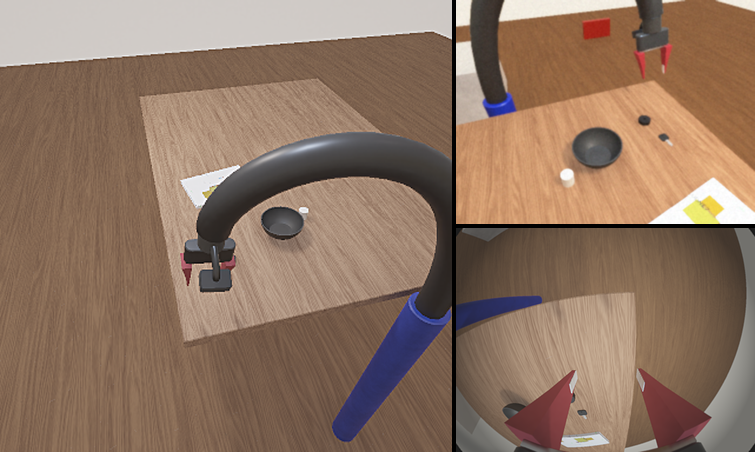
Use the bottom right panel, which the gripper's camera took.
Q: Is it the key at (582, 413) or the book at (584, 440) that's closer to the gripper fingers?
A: the key
